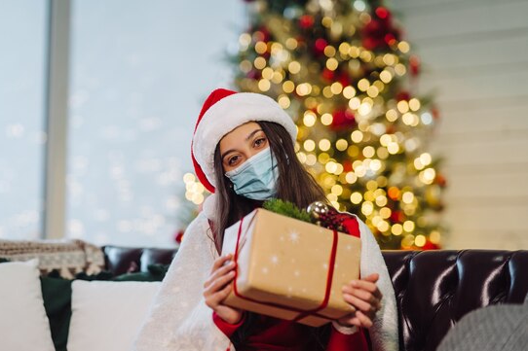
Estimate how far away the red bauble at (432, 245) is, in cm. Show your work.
Opposite edges: (422, 247), (440, 247)
True span ≈ 11.2 cm
Span in the image = 440 - 422 = 18 px
Focal length ≈ 660 px
Depth = focal length · true span / span in the image = 660 · 11.2 / 18 = 410.7 cm
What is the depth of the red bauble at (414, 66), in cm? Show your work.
Opposite edges: (413, 56), (415, 75)
True span ≈ 13.0 cm
Span in the image = √((415 - 413)² + (75 - 56)²) = 19 px
Depth = focal length · true span / span in the image = 660 · 13.0 / 19 = 451.6 cm
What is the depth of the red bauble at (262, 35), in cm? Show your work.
Opposite edges: (258, 28), (267, 42)
True span ≈ 11.0 cm
Span in the image = √((267 - 258)² + (42 - 28)²) = 17 px
Depth = focal length · true span / span in the image = 660 · 11.0 / 17 = 427.1 cm
